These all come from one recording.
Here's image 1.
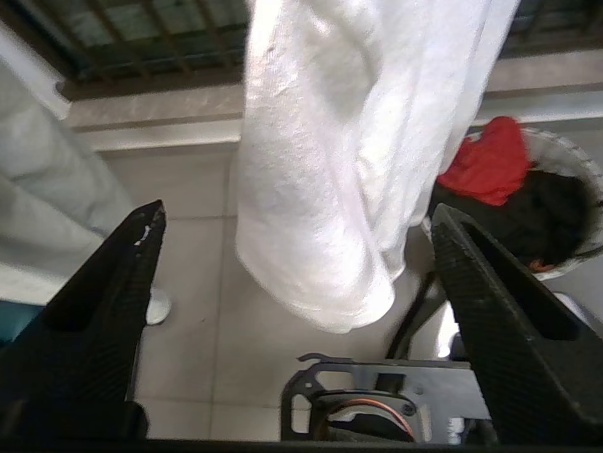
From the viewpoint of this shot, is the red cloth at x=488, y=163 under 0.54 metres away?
no
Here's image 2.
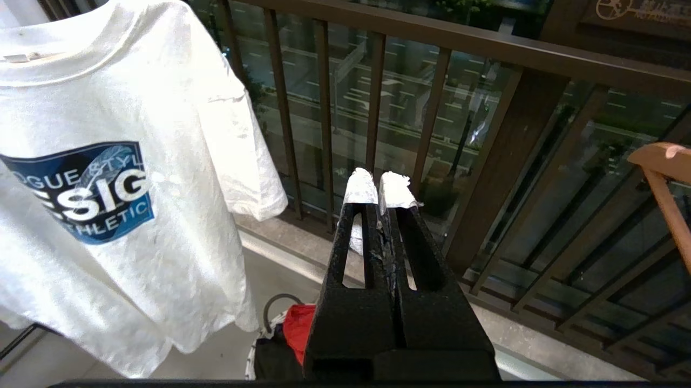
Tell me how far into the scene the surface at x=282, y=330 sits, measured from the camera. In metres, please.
0.98
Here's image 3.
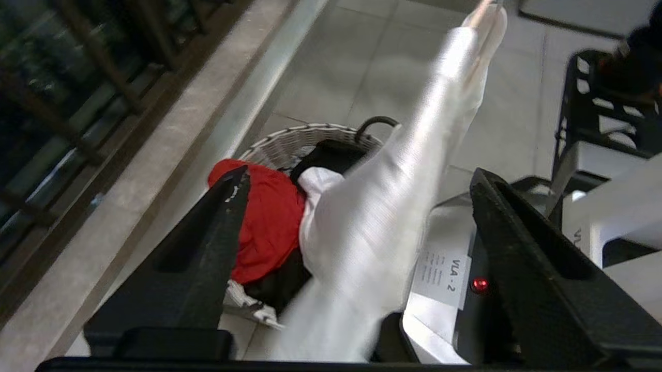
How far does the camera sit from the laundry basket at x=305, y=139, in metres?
0.67
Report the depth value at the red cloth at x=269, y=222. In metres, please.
0.54
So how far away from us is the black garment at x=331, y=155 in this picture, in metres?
0.64
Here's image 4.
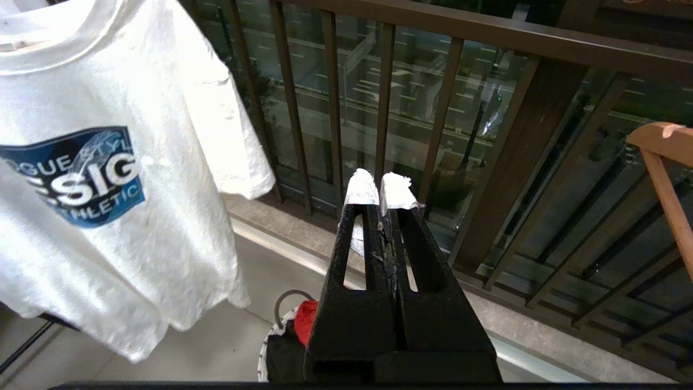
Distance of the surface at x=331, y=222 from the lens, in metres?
1.24
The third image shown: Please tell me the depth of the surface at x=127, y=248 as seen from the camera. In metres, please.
0.62
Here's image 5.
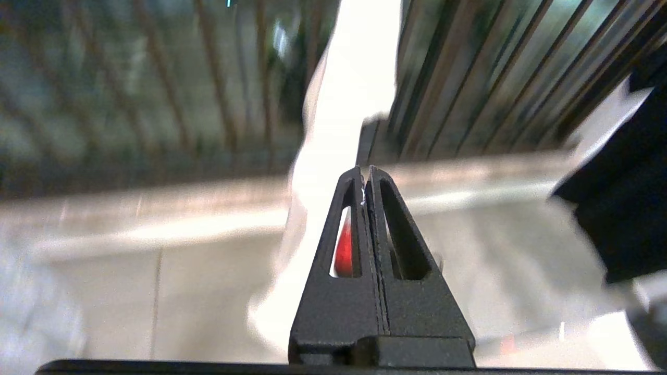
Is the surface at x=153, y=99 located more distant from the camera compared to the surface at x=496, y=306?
no
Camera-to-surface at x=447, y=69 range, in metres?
1.06
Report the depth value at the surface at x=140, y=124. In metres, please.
1.02
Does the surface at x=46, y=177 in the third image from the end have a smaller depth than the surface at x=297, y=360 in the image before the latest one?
yes
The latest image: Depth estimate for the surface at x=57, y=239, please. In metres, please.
1.19
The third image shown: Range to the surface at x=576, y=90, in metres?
0.54
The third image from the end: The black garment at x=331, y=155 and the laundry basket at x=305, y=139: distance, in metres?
0.07
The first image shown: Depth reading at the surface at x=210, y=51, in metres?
1.13
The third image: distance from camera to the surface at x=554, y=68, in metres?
1.21
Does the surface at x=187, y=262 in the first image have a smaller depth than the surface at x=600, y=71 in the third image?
no
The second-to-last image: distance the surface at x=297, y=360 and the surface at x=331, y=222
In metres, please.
0.49
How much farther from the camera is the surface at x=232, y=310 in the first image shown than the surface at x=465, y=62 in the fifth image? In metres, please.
0.19
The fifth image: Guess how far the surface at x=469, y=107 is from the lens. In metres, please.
1.21
